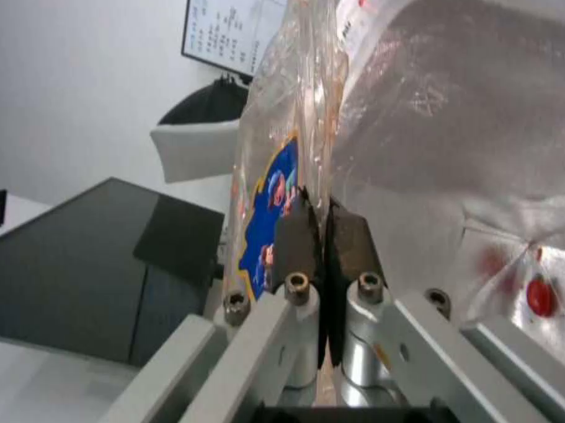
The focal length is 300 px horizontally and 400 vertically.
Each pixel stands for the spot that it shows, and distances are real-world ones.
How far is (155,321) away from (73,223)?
0.435m

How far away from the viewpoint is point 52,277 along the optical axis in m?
0.816

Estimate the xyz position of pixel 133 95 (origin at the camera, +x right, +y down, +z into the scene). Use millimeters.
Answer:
(-1142, -670, 2317)

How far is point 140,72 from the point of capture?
2276mm

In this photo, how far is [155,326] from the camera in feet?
2.744

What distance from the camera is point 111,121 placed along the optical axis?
7.737 ft

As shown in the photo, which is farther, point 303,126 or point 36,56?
point 36,56

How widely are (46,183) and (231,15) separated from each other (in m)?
1.790

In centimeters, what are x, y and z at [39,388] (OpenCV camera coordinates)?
(-61.5, 33.7, 77.1)

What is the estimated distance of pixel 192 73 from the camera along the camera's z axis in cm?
231.4

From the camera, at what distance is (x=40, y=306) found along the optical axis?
0.736 metres

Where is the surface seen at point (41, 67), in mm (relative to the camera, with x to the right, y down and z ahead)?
(-1750, -790, 2211)

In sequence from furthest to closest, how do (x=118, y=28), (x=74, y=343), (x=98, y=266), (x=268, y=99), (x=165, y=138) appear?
1. (x=118, y=28)
2. (x=165, y=138)
3. (x=98, y=266)
4. (x=74, y=343)
5. (x=268, y=99)

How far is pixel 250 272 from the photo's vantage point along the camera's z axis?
0.157 meters

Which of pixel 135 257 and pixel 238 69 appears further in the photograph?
pixel 238 69

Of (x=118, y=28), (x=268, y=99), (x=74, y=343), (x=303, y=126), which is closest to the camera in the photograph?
(x=303, y=126)

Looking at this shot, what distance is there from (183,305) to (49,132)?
2.150 metres

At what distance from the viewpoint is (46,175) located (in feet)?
7.978

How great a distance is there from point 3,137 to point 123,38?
110.0 centimetres

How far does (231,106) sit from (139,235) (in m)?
0.699

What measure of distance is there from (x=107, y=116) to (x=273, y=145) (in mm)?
2620

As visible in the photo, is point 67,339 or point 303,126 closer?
point 303,126

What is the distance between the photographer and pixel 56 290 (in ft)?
2.590
